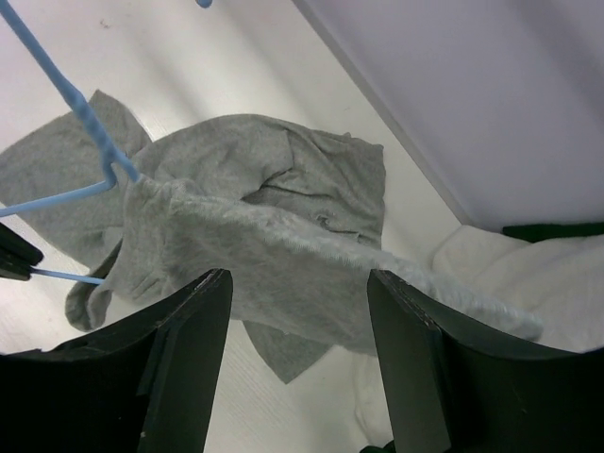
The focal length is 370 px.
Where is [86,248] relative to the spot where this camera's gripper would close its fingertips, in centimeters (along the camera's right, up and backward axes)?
(-25.3, -0.8, -29.1)

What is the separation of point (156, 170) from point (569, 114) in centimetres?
51.2

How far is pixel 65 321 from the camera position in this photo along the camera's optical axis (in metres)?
0.418

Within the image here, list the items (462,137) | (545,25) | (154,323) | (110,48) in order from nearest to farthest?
(154,323)
(545,25)
(110,48)
(462,137)

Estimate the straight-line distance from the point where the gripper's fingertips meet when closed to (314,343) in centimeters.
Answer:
37.4

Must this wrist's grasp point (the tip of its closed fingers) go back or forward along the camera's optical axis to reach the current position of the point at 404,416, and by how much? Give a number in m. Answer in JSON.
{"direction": "back", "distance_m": 0.048}

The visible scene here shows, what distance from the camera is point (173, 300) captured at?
0.344 ft

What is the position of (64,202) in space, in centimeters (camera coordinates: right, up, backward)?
(-28.2, 2.7, -44.3)

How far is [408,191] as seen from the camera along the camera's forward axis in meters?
0.609

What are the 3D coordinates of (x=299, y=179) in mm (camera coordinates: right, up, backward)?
(1, 64, -530)

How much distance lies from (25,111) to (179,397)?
1.659 feet

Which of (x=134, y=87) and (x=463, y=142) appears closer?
(x=134, y=87)

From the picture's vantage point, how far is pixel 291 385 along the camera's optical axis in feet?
1.581

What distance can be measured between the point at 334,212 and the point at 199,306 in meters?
0.439

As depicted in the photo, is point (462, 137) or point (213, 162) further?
point (462, 137)

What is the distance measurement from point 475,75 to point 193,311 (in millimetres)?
533

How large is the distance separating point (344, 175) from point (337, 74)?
0.186 meters

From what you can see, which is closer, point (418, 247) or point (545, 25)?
point (545, 25)

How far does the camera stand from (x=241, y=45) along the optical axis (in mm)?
567

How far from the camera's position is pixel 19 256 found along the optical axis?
0.763 ft

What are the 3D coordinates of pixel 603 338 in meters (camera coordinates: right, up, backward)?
(0.301, -0.112, -0.364)

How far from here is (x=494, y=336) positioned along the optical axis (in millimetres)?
76

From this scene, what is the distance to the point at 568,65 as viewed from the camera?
1.361 feet

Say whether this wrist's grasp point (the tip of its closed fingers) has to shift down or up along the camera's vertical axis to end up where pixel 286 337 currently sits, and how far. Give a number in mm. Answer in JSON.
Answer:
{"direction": "down", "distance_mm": 126}

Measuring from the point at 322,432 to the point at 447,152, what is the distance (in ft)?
1.530

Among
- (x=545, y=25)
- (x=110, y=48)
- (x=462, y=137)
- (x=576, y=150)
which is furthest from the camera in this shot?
(x=462, y=137)

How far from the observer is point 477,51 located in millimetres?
480
